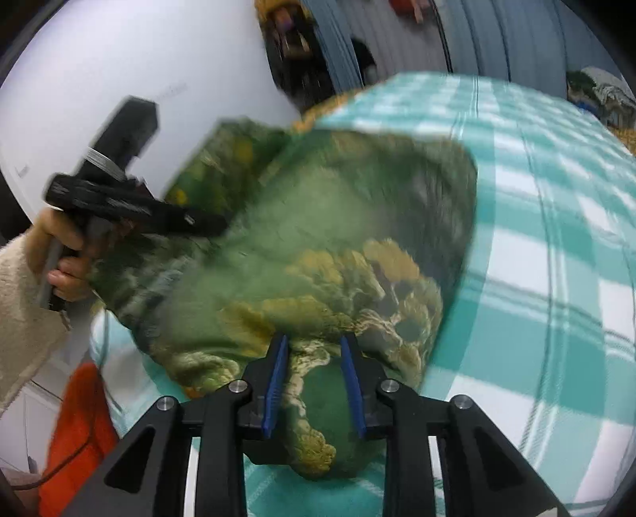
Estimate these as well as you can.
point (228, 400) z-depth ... 70 mm.
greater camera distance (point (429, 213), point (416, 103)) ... Point (416, 103).
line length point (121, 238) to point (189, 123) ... 1793 mm.
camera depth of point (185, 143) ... 1436 mm.
